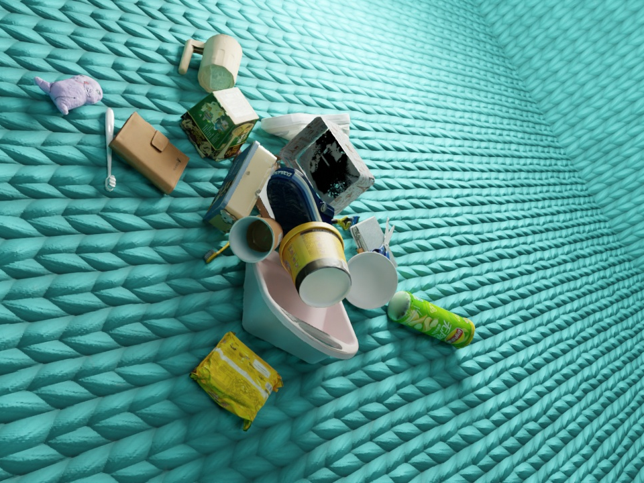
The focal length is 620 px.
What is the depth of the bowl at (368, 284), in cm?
128.2
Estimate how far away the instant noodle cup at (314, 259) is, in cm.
107.6
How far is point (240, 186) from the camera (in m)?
1.11
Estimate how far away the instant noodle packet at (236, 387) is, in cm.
96.9
